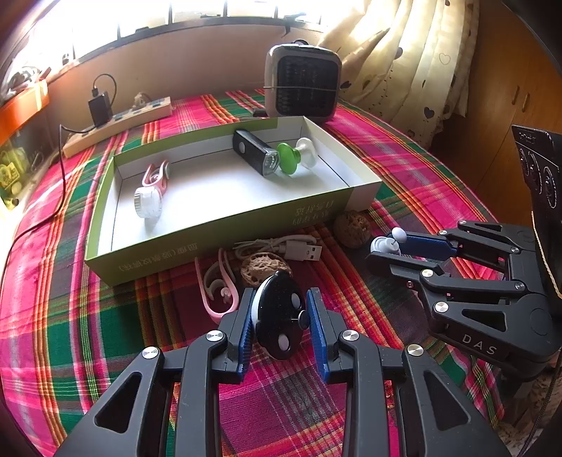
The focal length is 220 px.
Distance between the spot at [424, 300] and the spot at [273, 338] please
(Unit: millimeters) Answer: I'd say 81mm.
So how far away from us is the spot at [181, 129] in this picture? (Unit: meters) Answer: 0.282m from the camera.
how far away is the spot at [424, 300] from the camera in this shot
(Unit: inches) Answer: About 3.7in.
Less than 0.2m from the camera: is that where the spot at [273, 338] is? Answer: Yes
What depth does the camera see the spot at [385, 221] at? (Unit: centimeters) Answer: It's roughly 19.2cm from the lens.
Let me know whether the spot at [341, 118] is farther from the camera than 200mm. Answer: Yes
